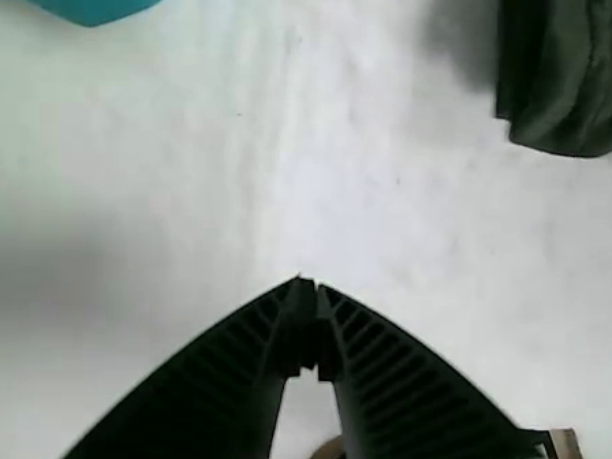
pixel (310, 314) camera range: 13cm.
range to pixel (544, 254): 21cm.
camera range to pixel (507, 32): 17cm.
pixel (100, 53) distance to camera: 17cm.
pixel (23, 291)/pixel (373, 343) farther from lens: Pixel (23, 291).
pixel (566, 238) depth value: 21cm.
